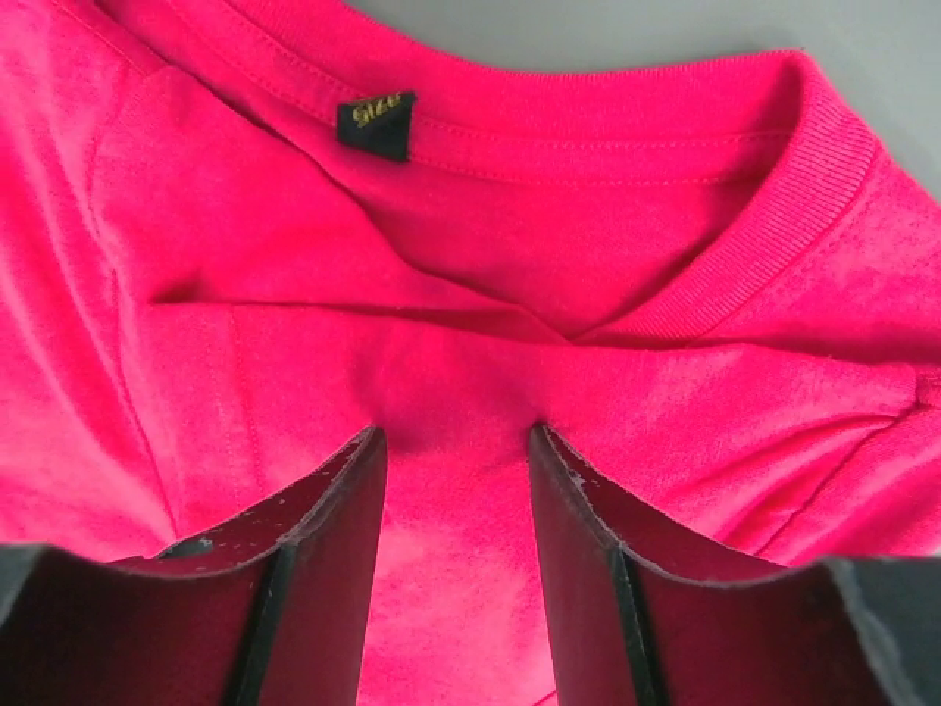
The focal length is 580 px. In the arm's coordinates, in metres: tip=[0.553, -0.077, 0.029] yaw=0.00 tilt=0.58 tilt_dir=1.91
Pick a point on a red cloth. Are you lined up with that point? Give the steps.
Red cloth: at (674, 264)
Where the gripper would land: (456, 436)
Offset right in the picture ~ 0.049 m
Offset up in the picture ~ 0.046 m
Picture right, in the arm's axes = (cos(yaw), sin(yaw)) = (cos(0.00), sin(0.00)) = (1.000, 0.000)
Picture up, in the arm's axes = (-sin(yaw), cos(yaw)) = (0.000, 1.000)
Move = offset right * picture right + offset up * picture up = 0.049 * (1.000, 0.000) + 0.046 * (0.000, 1.000) = (0.049, 0.046) m
New position = tip + move = (0.553, -0.077) + (0.049, 0.046) = (0.602, -0.031) m
Length of the move = sqrt(0.049**2 + 0.046**2) = 0.067 m
Lined up (within 0.02 m)? 0.067 >= 0.02, so no
